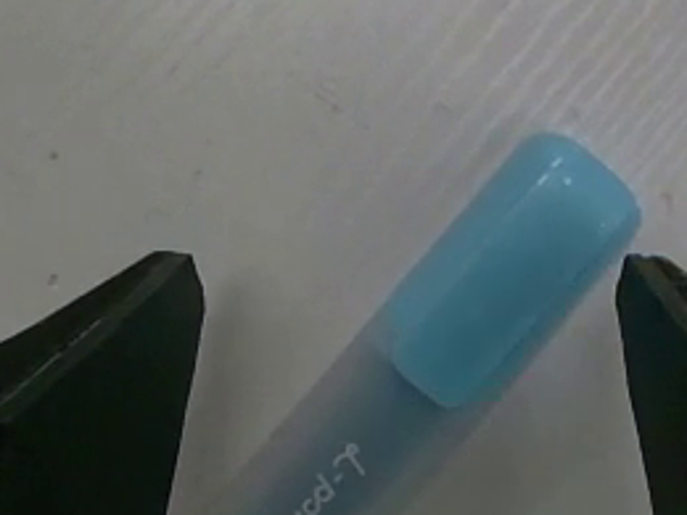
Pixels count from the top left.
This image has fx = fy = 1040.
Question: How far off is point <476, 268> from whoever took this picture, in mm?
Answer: Roughly 159 millimetres.

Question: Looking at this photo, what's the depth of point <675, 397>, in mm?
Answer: It's 115 millimetres away.

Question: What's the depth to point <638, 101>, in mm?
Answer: Roughly 168 millimetres from the viewpoint.

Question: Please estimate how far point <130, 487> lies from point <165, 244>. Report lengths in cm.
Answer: Best guess: 6.0 centimetres.

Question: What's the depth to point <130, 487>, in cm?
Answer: It's roughly 12.5 centimetres from the lens.

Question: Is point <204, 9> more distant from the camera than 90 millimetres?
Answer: yes

